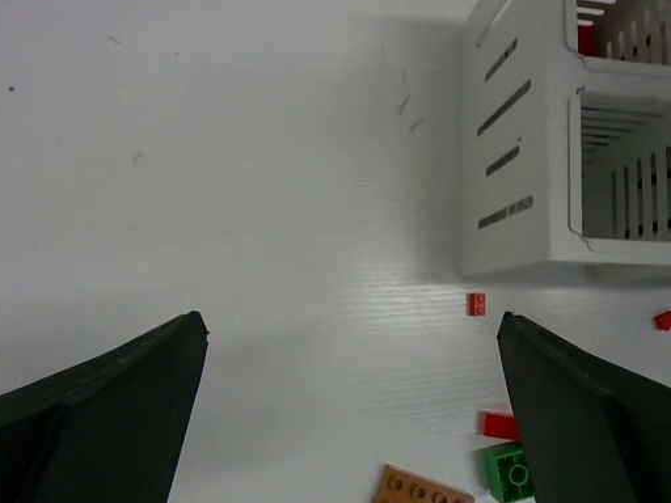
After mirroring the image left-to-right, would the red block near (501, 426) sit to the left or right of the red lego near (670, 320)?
Right
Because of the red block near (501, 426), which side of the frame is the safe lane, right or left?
Left
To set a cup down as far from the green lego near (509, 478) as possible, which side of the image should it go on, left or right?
Left
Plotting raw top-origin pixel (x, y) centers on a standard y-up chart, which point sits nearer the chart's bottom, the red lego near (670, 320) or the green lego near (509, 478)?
The red lego
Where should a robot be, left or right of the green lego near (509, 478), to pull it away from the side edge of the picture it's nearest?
Left
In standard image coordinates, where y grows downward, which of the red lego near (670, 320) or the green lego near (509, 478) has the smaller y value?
The red lego
